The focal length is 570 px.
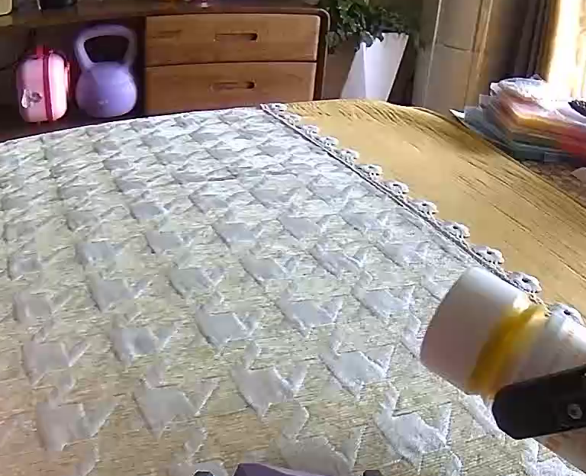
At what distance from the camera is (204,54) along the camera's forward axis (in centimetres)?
154.5

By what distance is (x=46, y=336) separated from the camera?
0.854 ft

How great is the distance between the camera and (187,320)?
28.1 cm

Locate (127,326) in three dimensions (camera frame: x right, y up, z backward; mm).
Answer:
(-82, -42, -272)

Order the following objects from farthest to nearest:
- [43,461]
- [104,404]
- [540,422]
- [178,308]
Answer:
[178,308], [104,404], [43,461], [540,422]

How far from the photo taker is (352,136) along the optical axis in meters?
0.543

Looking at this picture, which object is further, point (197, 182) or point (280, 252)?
point (197, 182)

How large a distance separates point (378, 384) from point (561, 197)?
12.71 inches

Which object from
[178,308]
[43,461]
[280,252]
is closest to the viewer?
[43,461]

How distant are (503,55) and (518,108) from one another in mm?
1306

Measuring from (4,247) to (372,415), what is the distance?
250 mm

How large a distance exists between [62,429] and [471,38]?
1793mm

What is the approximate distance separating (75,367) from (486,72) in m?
1.784

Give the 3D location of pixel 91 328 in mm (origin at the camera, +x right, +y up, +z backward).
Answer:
(-100, -42, -268)

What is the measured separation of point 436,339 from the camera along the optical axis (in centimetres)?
20.0

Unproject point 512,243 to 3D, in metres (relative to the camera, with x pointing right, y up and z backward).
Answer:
(0.155, 0.000, -0.387)

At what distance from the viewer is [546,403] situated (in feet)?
0.509

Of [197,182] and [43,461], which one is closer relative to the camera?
[43,461]

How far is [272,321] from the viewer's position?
28.4cm

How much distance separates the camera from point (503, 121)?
58.9 centimetres

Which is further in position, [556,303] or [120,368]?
[556,303]

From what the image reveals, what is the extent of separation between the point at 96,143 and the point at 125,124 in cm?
5.6

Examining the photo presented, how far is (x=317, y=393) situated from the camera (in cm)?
24.1
